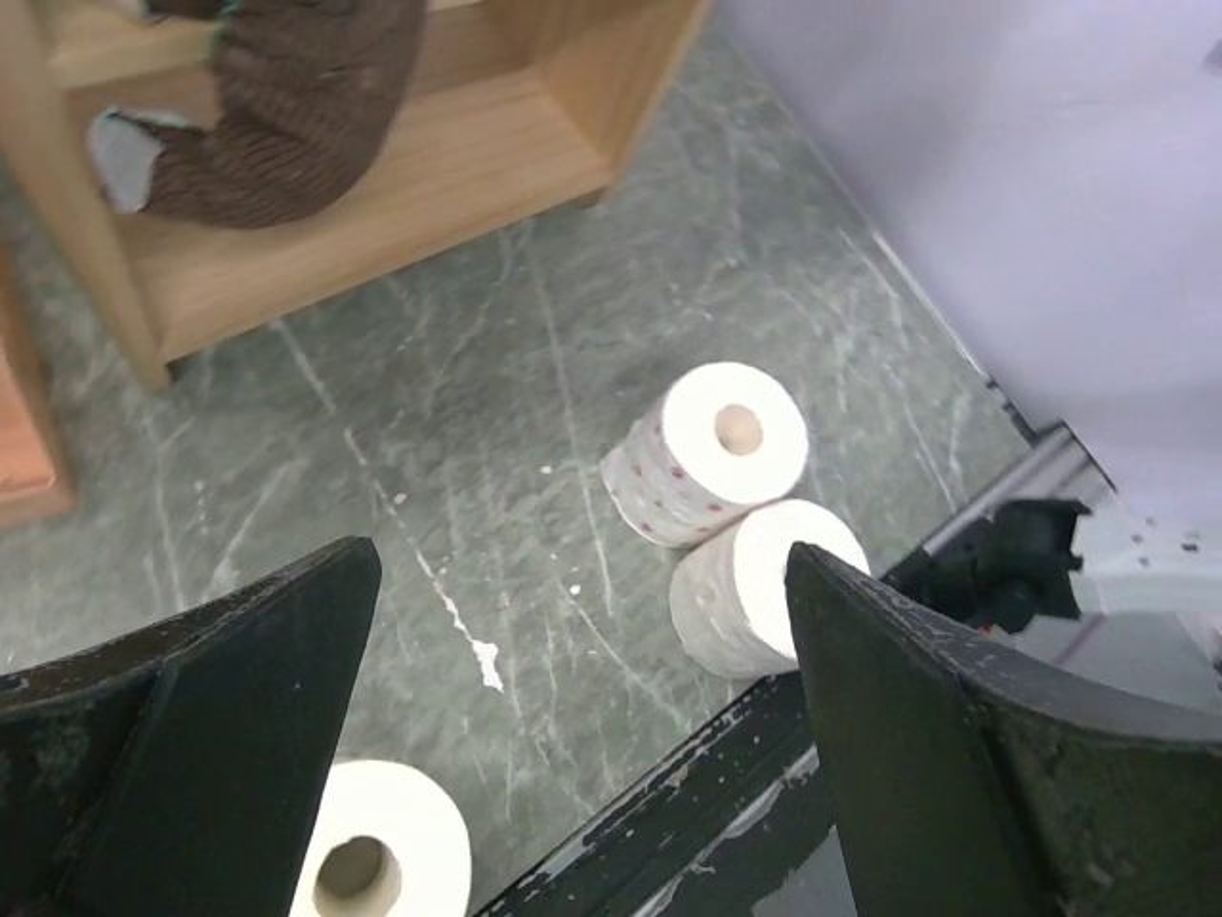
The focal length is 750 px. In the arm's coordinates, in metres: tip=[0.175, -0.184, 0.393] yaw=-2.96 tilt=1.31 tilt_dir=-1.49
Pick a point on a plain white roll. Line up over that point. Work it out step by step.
Plain white roll: pixel (388, 854)
Where the gripper would land: (409, 718)
Gap right in the image ≈ -0.012 m
Gap up in the image ≈ -0.072 m
Image right, in the arm's axes = (cos(yaw), sin(yaw)) = (cos(-2.96), sin(-2.96)) = (-0.984, -0.181)
Image up, in the arm's axes = (-sin(yaw), cos(yaw)) = (0.181, -0.984)
Move = gap right × image right + gap up × image up = -0.012 × (-0.984, -0.181) + (-0.072) × (0.181, -0.984) = (-0.001, 0.073) m
New position = tip + move = (0.175, -0.184) + (-0.001, 0.073) = (0.174, -0.111) m
Distance to move = √((-0.001)² + 0.073²) = 0.073 m
Lined up before moving (within 0.02 m)? 0.073 ≥ 0.02, so no
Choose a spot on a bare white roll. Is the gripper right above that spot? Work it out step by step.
Bare white roll: pixel (718, 447)
Where the gripper would land: (409, 718)
Gap right in the image ≈ 0.169 m
Gap up in the image ≈ 0.169 m
Image right, in the arm's axes = (cos(yaw), sin(yaw)) = (cos(-2.96), sin(-2.96)) = (-0.984, -0.181)
Image up, in the arm's axes = (-sin(yaw), cos(yaw)) = (0.181, -0.984)
Move = gap right × image right + gap up × image up = 0.169 × (-0.984, -0.181) + 0.169 × (0.181, -0.984) = (-0.136, -0.197) m
New position = tip + move = (0.175, -0.184) + (-0.136, -0.197) = (0.039, -0.381) m
Distance to move = √((-0.136)² + (-0.197)²) = 0.239 m
Lined up (within 0.02 m)? 0.239 ≥ 0.02, so no
